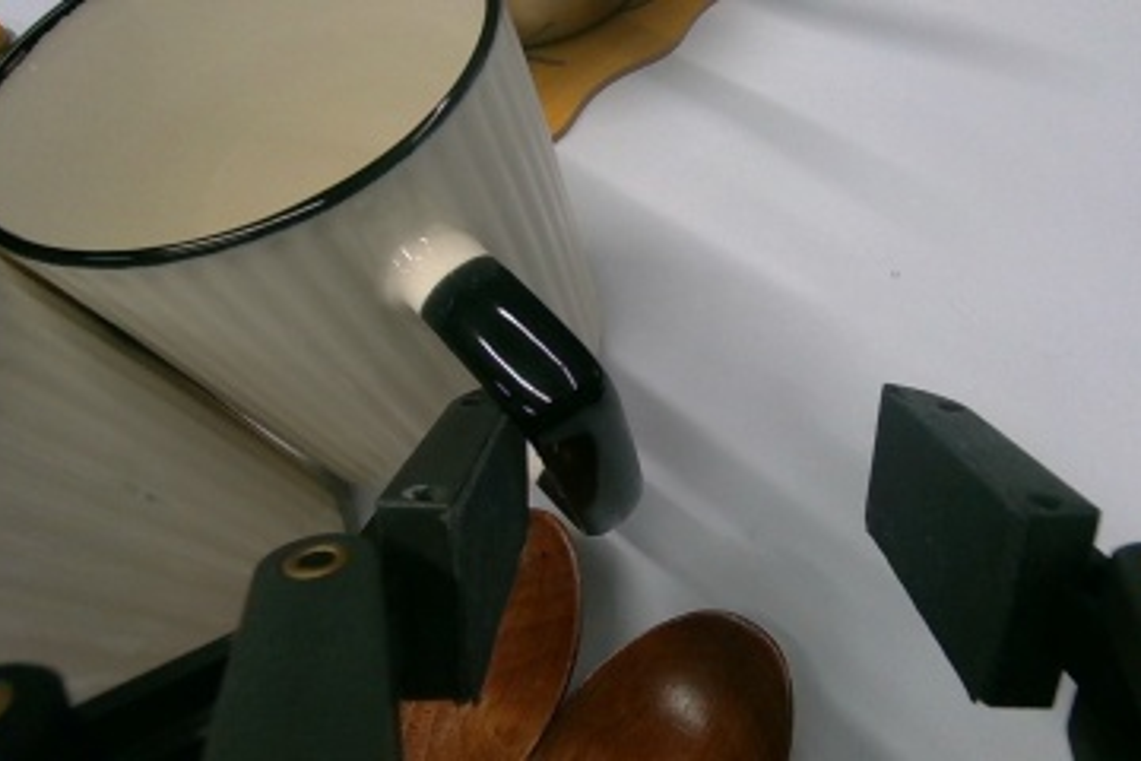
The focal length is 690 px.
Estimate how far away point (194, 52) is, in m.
0.14
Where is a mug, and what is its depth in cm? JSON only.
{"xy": [131, 499], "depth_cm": 10.1}
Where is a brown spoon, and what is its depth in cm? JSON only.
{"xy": [686, 699], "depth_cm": 13.1}
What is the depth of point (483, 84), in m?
0.10
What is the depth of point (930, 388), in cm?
16.8
